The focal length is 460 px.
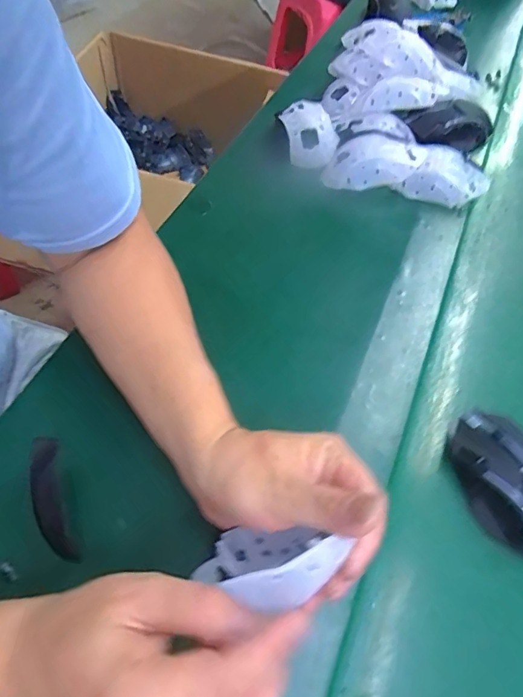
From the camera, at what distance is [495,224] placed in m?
0.54

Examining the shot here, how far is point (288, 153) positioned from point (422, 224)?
17.8cm

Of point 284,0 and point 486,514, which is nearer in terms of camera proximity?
point 486,514

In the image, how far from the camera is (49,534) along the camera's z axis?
305 millimetres

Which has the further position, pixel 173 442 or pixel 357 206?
pixel 357 206

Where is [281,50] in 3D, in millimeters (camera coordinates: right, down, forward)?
(68, -1029, 1574)

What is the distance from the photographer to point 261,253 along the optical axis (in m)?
0.49

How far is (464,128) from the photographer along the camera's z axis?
0.56m

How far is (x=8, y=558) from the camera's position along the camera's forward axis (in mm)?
307

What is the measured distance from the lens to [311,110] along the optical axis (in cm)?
54.8

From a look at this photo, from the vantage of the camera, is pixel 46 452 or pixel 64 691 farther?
pixel 46 452

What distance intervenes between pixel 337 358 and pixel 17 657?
0.31 m

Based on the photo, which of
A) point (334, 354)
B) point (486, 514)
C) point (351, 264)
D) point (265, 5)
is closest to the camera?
point (486, 514)

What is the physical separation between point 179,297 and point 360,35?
58.7 cm

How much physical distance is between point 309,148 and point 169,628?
487 millimetres

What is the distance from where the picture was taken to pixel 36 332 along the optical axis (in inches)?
19.67

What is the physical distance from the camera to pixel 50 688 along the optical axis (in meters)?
0.21

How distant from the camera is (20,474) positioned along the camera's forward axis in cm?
34.4

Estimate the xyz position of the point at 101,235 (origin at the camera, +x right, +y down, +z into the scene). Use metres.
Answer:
(-0.124, -0.087, 0.353)

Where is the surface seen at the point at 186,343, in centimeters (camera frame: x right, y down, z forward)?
(-5.7, -0.3, 34.5)

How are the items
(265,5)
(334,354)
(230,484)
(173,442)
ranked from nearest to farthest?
1. (230,484)
2. (173,442)
3. (334,354)
4. (265,5)

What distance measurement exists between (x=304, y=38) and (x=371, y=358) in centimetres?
148.0

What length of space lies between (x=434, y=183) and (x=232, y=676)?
0.49 meters
